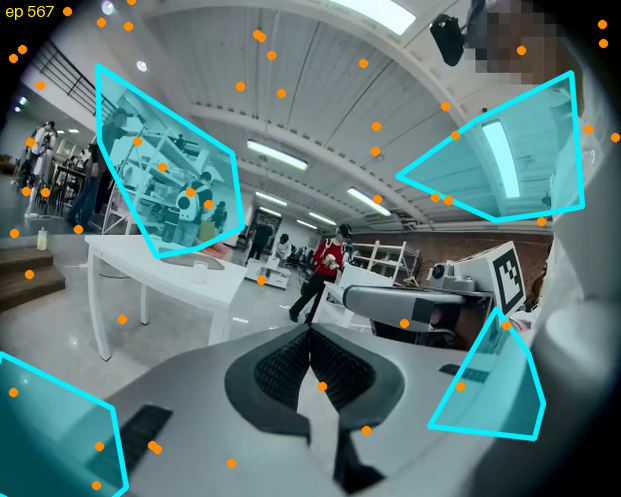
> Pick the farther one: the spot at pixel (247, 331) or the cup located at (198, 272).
The spot at pixel (247, 331), it's more distant.
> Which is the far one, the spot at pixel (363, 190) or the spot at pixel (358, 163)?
Looks like the spot at pixel (363, 190).
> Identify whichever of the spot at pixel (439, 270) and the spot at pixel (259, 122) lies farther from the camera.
Farther: the spot at pixel (259, 122)
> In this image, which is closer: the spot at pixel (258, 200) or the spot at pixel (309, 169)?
Going with the spot at pixel (309, 169).
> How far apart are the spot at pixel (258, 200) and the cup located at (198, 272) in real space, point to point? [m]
Around 5.08 m.
